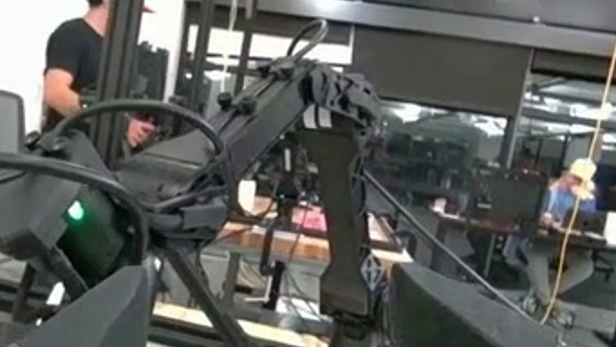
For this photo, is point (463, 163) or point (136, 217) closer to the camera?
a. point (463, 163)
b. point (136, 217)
b. point (136, 217)
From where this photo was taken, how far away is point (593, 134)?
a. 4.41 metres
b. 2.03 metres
a. 4.41 metres
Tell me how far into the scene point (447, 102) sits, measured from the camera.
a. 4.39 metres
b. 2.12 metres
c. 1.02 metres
a. 4.39 metres
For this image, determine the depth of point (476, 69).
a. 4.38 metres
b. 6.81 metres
a. 4.38 metres
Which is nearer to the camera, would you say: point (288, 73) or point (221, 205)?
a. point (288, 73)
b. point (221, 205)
b. point (221, 205)
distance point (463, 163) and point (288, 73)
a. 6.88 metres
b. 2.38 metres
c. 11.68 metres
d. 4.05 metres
d. 4.05 metres
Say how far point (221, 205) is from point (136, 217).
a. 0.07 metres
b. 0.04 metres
a. 0.07 metres
